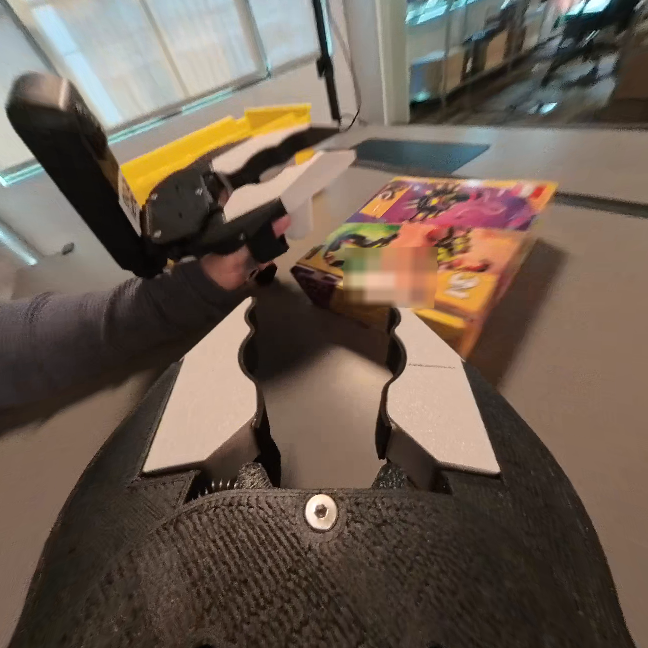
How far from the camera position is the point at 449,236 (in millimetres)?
193

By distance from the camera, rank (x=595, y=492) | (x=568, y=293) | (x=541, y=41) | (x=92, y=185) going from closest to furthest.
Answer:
(x=595, y=492) → (x=92, y=185) → (x=568, y=293) → (x=541, y=41)

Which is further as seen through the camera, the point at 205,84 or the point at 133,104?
the point at 205,84

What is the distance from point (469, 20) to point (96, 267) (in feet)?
16.35

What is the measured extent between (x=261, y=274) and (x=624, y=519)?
0.30 meters

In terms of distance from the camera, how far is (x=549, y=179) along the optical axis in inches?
11.50

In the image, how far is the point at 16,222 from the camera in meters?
1.97

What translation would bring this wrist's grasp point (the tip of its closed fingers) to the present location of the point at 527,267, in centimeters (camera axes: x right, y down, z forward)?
(16.3, -3.2, 6.5)

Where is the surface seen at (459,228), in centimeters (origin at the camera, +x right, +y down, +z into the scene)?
(9.7, -6.9, 19.6)

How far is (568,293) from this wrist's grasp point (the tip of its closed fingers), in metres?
0.18

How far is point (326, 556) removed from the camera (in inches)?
1.76

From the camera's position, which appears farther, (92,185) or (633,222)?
(633,222)

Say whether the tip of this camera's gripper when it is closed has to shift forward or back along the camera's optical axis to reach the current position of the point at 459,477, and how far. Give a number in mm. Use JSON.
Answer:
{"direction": "back", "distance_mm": 94}

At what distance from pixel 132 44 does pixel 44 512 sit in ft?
9.85

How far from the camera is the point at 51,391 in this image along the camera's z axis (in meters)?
0.26

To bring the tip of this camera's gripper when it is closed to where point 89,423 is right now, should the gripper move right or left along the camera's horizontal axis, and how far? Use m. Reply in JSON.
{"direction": "left", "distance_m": 0.193}

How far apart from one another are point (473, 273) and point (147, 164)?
0.51m

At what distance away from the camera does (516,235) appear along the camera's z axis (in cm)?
17.5

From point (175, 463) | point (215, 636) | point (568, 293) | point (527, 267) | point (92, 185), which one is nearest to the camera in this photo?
point (215, 636)

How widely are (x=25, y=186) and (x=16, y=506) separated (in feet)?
9.12

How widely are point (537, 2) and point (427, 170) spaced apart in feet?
18.72

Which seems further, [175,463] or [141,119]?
[141,119]

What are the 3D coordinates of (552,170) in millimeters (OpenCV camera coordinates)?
(254, -171, 303)

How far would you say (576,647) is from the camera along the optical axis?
36 millimetres

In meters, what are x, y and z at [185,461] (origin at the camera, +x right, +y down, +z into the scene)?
(-0.032, 0.032, 0.063)

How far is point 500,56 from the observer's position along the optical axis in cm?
308.0

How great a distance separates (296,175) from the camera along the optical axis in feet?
0.60
